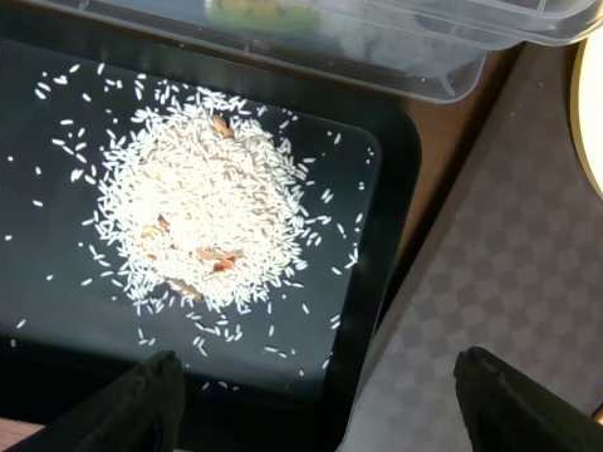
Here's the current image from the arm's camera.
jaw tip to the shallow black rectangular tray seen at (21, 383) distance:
208 mm
